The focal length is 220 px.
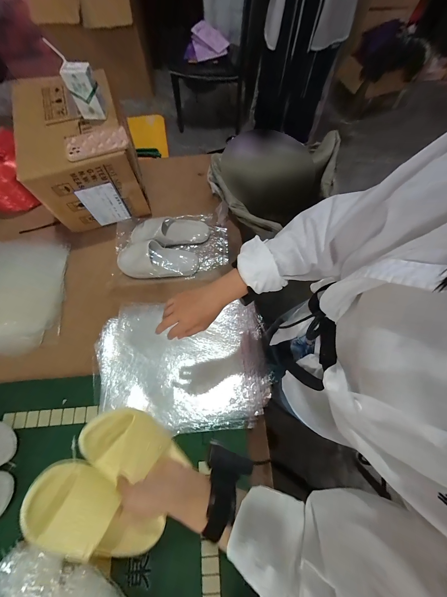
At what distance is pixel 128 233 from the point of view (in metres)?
0.80

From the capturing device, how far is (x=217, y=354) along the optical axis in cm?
63.7

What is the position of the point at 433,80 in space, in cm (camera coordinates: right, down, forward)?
(153.7, -159.3, 164.6)

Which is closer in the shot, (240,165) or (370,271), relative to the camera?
(370,271)

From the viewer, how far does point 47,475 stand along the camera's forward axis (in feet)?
1.10

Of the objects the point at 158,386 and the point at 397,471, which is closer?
the point at 397,471

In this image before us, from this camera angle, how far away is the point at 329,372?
332mm

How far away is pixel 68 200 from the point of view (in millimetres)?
642

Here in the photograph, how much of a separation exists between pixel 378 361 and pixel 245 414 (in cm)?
42.1

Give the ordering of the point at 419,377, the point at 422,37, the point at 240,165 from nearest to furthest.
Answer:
1. the point at 419,377
2. the point at 240,165
3. the point at 422,37

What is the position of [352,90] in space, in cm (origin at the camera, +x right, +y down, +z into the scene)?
(86.1, -138.5, 149.5)

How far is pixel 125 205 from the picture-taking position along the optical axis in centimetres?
73.0

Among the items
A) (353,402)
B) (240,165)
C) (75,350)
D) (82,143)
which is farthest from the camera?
(240,165)

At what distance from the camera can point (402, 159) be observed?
1558 mm

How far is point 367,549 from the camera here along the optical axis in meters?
0.20

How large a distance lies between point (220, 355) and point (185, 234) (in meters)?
0.41

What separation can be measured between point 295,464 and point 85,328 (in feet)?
3.11

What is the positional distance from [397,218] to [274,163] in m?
0.79

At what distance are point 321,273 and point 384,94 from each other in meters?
2.12

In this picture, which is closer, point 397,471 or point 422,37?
point 397,471

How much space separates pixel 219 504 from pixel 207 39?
76.45 inches

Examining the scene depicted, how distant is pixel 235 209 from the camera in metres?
0.75

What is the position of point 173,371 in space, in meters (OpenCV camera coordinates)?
(-0.136, 0.200, 0.615)
